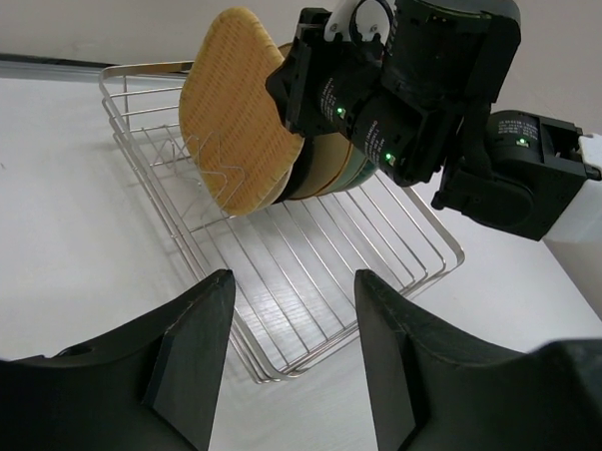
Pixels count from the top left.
(1) Find the depth of point (290, 447).
Solution: roughly 15.3 inches
(2) Find the depth of point (81, 182).
Solution: roughly 18.6 inches
(3) Find the depth of point (105, 156).
Solution: roughly 20.0 inches
(4) Find the depth of point (549, 224).
Solution: roughly 9.7 inches
(5) Find the depth of point (245, 19).
Solution: roughly 16.7 inches
(6) Find the depth of point (232, 232).
Solution: roughly 20.1 inches
(7) Point (549, 224) is how far from point (245, 19)?
Solution: roughly 14.1 inches
(8) For this image, determine the depth of point (519, 301).
Solution: roughly 25.3 inches
